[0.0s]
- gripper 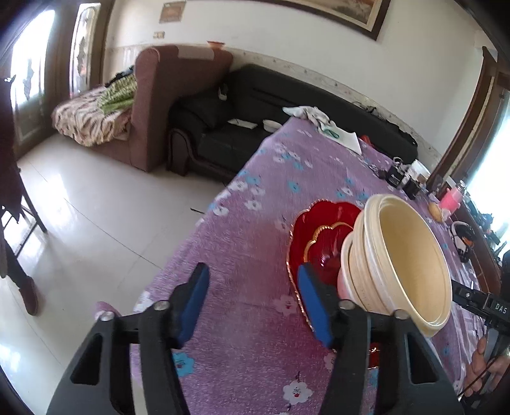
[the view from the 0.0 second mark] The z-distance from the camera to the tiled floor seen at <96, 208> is 984mm.
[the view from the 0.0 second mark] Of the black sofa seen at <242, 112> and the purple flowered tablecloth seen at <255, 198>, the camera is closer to the purple flowered tablecloth.
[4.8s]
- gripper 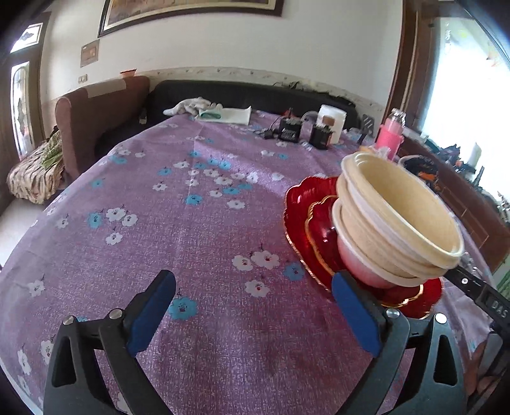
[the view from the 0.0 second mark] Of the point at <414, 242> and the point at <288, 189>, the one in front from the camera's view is the point at <414, 242>.
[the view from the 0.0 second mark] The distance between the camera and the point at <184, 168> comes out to 1351mm.
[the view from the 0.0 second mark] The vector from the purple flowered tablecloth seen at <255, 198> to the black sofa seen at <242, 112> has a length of 1433mm.
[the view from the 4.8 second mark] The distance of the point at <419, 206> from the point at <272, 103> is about 1496mm.
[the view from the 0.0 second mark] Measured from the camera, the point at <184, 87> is 1080mm away.
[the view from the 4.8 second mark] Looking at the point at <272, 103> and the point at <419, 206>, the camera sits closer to the point at <419, 206>.
